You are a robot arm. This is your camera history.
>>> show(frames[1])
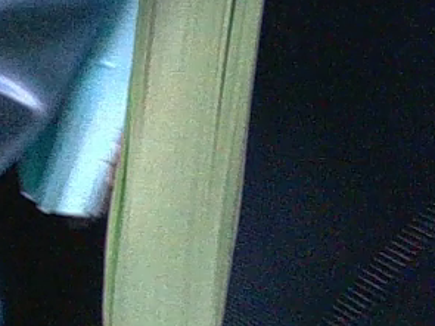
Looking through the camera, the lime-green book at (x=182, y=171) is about 2.3 inches away.
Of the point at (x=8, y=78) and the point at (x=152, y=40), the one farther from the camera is the point at (x=8, y=78).
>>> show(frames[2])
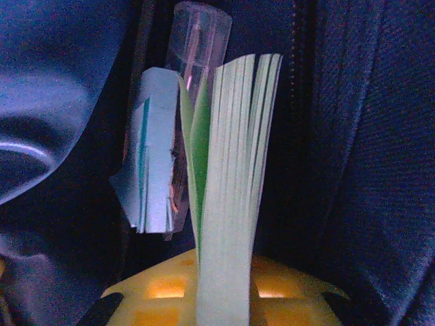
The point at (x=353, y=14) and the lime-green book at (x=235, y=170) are 2.0 inches apart.
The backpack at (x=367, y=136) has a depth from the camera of 2.7 inches.
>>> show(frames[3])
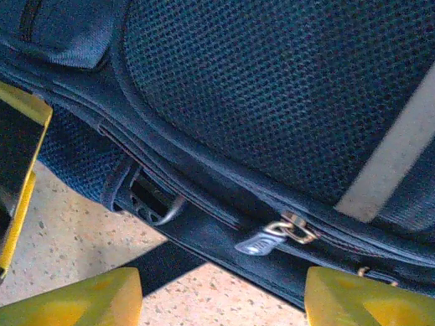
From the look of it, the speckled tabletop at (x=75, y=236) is 9.0 inches from the camera.
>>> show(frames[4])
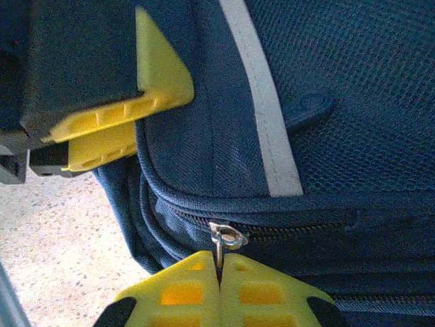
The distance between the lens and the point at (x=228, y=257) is 3.3 inches.
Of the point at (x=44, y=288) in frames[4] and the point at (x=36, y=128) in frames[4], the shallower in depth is the point at (x=36, y=128) in frames[4].
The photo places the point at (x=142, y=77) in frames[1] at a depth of 2.4 inches.
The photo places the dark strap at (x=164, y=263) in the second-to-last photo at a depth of 8.3 inches.
